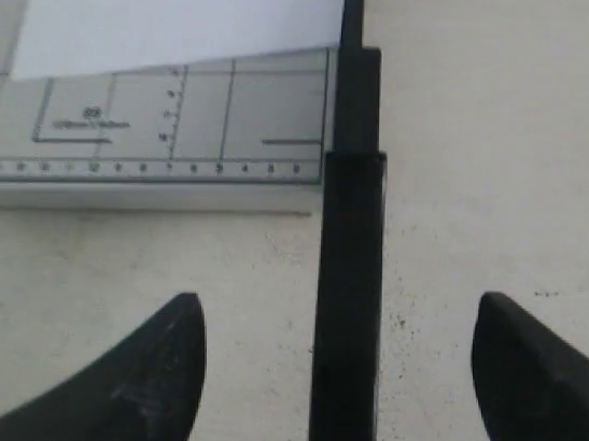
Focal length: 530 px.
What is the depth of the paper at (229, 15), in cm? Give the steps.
True span ≈ 14.3 cm
Edges: (26, 15), (341, 15)
Span in the image = 341 - 26 = 315 px
Distance from the camera = focal length × true span / span in the image = 530 × 14.3 / 315 = 24.1 cm
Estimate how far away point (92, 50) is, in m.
0.231
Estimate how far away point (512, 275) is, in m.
0.219
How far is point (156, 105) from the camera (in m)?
0.219
